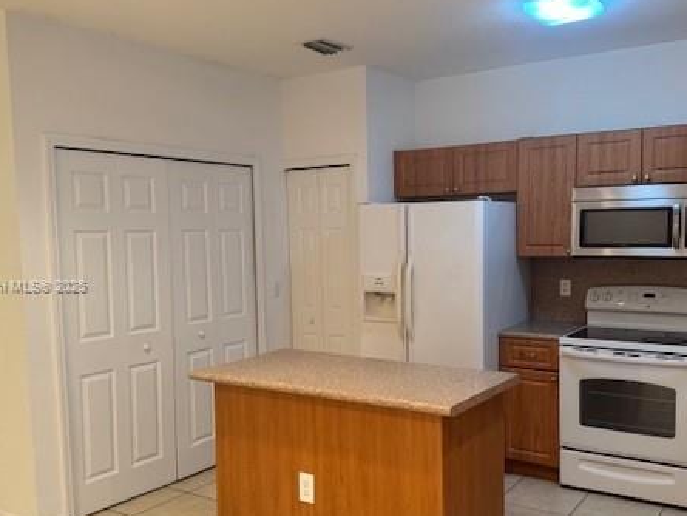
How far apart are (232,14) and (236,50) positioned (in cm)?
65

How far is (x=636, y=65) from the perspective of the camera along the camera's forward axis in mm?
4099

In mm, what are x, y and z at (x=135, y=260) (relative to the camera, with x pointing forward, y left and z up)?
(3904, 1179, -16)

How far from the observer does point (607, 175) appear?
389 centimetres

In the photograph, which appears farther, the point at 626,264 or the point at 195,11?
the point at 626,264

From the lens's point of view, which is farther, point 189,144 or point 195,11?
point 189,144

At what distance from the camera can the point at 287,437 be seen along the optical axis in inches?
113

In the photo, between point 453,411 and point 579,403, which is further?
point 579,403

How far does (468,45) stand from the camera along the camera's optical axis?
4.01 m

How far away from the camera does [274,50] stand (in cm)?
406

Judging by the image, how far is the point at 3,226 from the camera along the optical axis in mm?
3433

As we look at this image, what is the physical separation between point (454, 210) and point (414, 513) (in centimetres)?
193

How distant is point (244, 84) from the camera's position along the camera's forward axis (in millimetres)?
4570

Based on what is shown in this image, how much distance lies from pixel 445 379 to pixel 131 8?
7.42ft

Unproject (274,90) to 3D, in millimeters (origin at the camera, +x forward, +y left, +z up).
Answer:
(4804, 480, 1160)

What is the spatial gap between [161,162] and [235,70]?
89 cm

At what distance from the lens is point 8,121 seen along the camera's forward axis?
3.35m

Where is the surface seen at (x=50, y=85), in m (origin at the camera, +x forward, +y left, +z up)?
(3.49, 1.46, 0.86)

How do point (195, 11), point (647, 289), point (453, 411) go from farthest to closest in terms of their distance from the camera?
point (647, 289) > point (195, 11) > point (453, 411)

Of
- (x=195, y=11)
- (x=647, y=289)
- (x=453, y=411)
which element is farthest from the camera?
(x=647, y=289)

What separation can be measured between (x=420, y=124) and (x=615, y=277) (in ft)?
5.70

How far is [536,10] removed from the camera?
11.0 feet

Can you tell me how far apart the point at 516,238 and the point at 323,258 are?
52.0 inches
